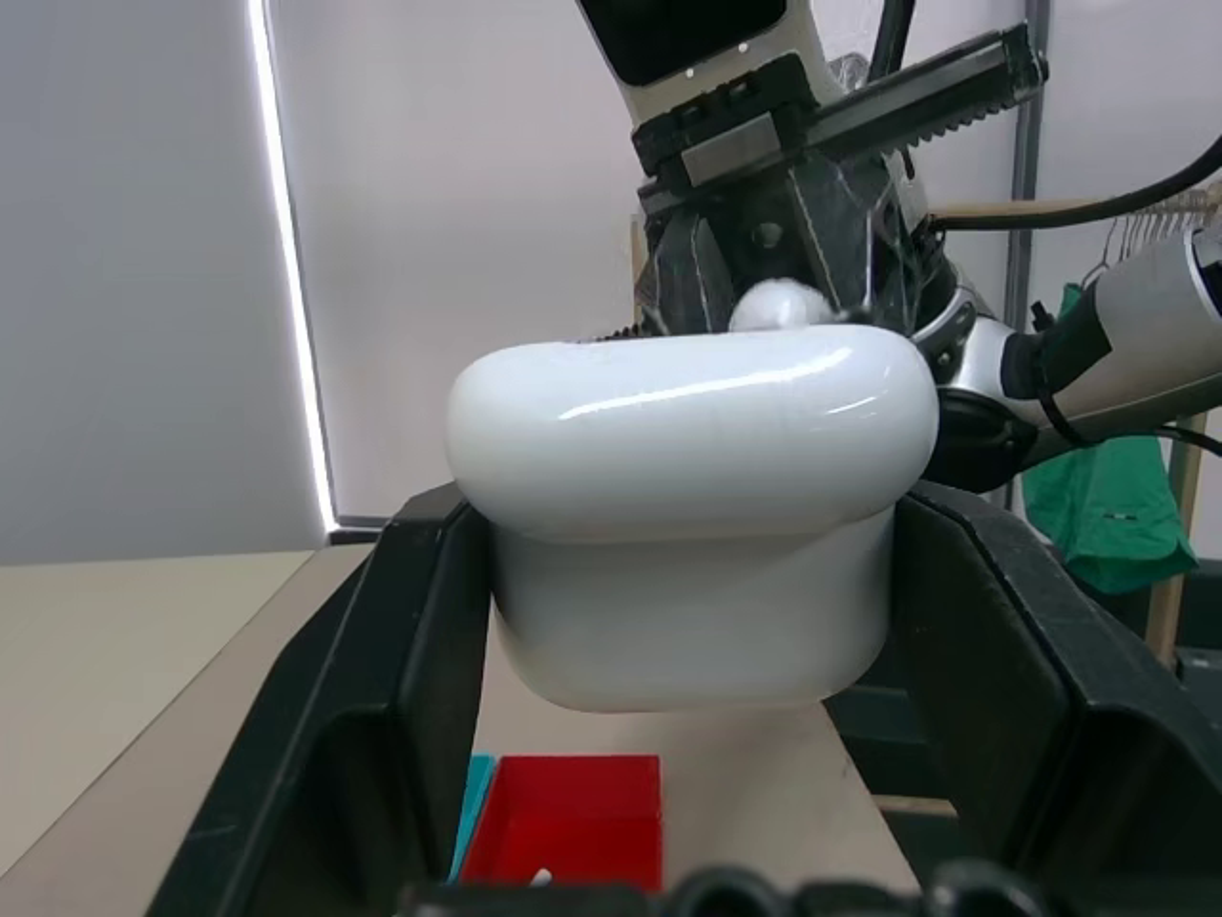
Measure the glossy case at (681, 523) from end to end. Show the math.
Actual span ≈ 4.7 cm
Edge pixels: (493, 536), (895, 509)
Apparent span = sqrt((895 - 493)^2 + (536 - 509)^2) = 403 px
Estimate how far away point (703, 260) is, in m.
0.15
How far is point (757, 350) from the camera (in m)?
0.08
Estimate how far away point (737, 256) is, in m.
0.15
